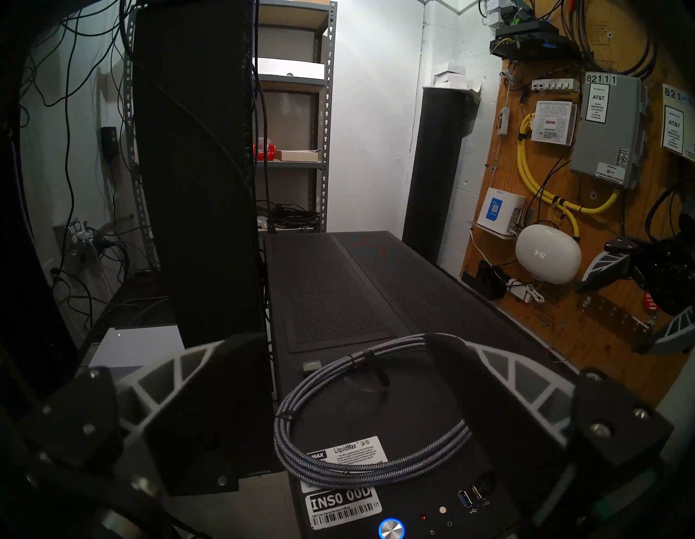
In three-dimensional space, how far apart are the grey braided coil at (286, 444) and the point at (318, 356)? 10.9cm
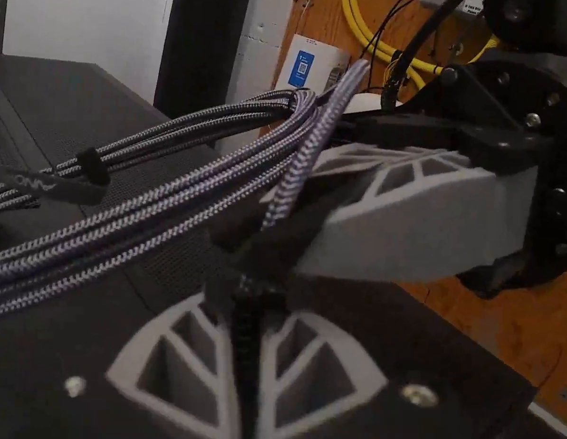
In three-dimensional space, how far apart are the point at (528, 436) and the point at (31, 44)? 187.0cm
